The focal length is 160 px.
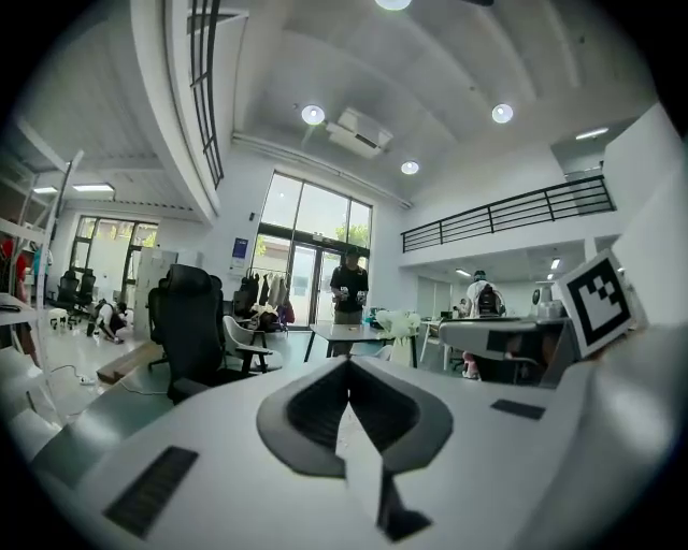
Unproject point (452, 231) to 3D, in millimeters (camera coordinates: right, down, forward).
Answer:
(3169, -1338, 4185)

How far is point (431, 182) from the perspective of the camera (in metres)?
4.801

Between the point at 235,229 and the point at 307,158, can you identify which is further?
the point at 307,158

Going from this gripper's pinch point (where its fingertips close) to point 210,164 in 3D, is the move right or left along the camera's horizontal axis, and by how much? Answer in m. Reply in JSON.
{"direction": "left", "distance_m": 2.762}

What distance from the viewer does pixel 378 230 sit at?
5392 millimetres

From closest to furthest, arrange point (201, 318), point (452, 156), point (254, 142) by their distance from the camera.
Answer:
point (201, 318) → point (254, 142) → point (452, 156)

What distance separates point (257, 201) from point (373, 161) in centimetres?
398.1

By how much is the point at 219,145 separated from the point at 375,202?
487.2cm

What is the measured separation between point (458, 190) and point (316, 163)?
425.8cm

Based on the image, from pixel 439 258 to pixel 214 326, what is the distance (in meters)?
5.149

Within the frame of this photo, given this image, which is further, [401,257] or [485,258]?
[401,257]

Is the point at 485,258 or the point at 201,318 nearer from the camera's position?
the point at 201,318

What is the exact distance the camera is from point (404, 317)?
52.2 centimetres

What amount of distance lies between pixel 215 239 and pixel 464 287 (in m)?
8.885

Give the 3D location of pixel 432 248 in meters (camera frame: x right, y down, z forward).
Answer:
(2.723, -0.870, 4.614)

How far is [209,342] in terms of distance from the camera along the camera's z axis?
81.7 cm

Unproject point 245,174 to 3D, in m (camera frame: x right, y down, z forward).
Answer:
(-2.562, -2.666, 3.433)

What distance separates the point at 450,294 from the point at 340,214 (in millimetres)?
6090

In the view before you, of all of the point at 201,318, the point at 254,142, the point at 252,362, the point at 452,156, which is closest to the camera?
the point at 201,318

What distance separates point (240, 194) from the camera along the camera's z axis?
3.369m

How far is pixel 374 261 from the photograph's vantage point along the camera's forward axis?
519.8cm

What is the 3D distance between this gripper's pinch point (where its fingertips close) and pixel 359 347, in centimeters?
375.2

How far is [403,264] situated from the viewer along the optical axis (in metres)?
5.511

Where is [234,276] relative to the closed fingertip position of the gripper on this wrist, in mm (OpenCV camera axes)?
(-2447, -58, 3120)

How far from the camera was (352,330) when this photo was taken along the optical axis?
1.767 metres

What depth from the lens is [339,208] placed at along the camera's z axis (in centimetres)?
503.5

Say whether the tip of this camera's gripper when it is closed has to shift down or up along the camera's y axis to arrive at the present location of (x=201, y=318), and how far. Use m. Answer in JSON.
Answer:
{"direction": "down", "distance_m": 0.207}
